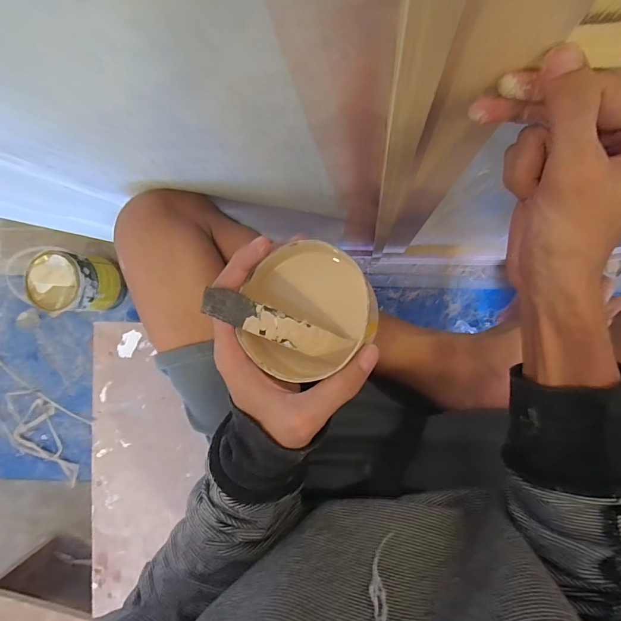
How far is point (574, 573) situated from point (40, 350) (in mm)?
1389

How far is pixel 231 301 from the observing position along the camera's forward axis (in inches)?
9.31

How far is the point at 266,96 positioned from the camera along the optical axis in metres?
0.238

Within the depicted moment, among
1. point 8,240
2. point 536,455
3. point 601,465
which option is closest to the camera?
point 601,465

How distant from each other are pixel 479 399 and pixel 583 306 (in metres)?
0.232

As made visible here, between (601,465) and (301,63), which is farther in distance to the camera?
(601,465)

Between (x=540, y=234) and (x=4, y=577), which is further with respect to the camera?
(x=4, y=577)

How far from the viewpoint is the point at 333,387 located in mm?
222

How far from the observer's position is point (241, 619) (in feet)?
0.763

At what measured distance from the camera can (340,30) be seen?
17.8 cm

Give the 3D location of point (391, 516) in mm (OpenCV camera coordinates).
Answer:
(64, 163, 309)

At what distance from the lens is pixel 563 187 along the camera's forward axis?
18.1cm

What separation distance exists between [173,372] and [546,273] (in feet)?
1.175

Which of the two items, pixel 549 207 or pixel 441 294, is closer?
pixel 549 207

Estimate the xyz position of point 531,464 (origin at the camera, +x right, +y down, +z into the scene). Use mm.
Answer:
(146, 102, 258)

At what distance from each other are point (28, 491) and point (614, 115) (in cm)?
156.6

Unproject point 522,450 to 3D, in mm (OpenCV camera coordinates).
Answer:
(146, 97, 269)

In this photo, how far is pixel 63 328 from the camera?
1.230m

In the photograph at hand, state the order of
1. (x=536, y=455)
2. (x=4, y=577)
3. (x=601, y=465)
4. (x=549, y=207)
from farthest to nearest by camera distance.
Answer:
(x=4, y=577), (x=536, y=455), (x=601, y=465), (x=549, y=207)

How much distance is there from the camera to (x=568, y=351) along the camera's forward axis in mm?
226

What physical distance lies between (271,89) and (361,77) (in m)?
0.052

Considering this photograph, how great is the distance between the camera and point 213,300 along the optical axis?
0.765 feet
